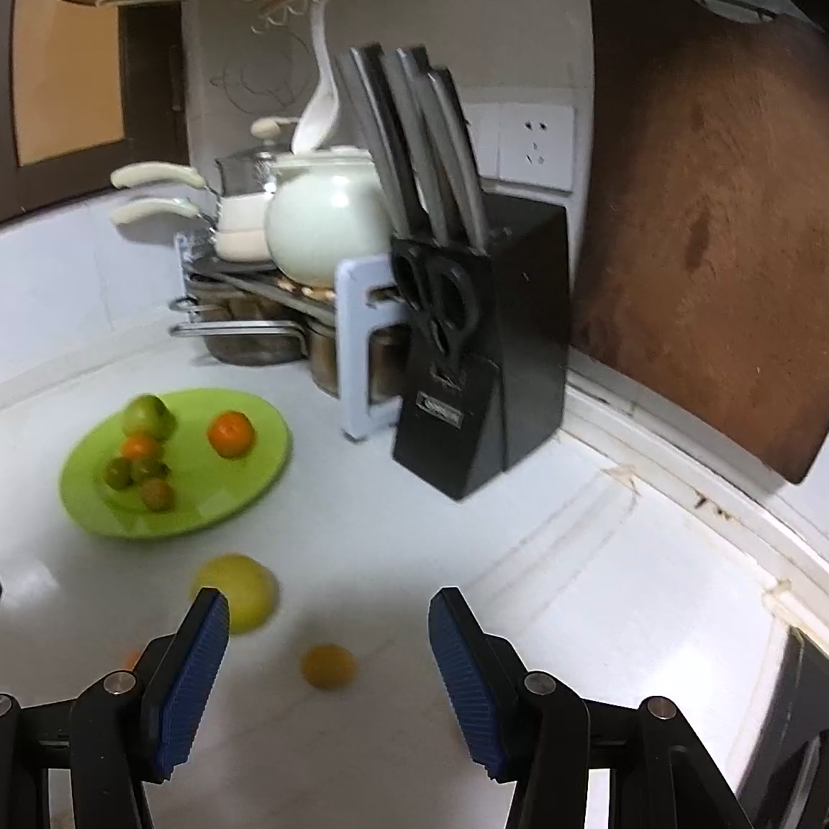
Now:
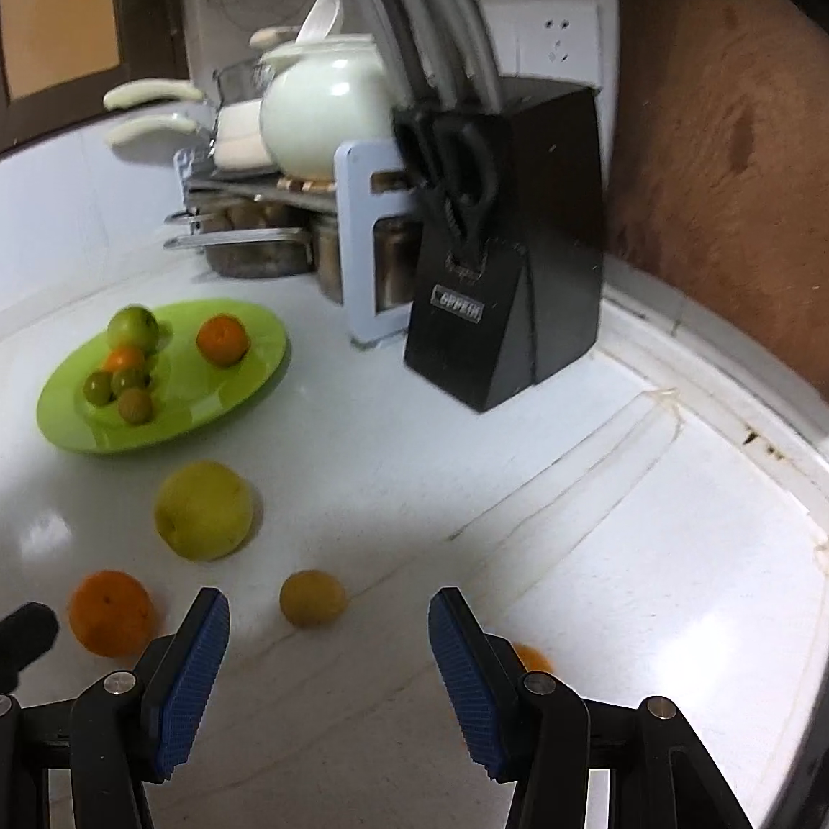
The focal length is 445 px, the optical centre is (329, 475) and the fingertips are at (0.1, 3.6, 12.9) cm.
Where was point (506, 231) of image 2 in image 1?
[483, 349]
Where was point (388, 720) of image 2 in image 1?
[392, 763]
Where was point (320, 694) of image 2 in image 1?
[335, 742]
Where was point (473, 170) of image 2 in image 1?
[459, 303]
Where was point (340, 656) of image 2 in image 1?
[350, 713]
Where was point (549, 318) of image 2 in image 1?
[518, 411]
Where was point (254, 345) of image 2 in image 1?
[260, 441]
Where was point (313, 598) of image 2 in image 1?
[325, 665]
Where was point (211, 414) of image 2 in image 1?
[228, 506]
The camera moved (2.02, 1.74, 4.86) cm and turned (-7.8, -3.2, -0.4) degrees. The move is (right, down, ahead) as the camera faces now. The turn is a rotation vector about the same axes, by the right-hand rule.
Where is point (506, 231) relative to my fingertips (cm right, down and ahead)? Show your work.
Match in image 1: (483, 349)
Lens distortion: too large to triangulate
Estimated depth ≈ 20.7 cm
Right of the camera ≈ 9.9 cm
Down from the camera ≈ -13.7 cm
From the fingertips = (right, down, depth) - fingertips = (9.9, -13.7, 20.7) - (0.1, 3.6, 12.9) = (9.8, -17.3, 7.8) cm
Between the fingers? no
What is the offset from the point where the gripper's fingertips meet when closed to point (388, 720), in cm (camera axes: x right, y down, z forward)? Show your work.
Match in image 1: (392, 763)
Lens distortion: too large to triangulate
Estimated depth ≈ 16.4 cm
Right of the camera ≈ 2.5 cm
Down from the camera ≈ 10.2 cm
From the fingertips = (right, down, depth) - fingertips = (2.5, 10.2, 16.4) - (0.1, 3.6, 12.9) = (2.4, 6.6, 3.5) cm
Between the fingers? no
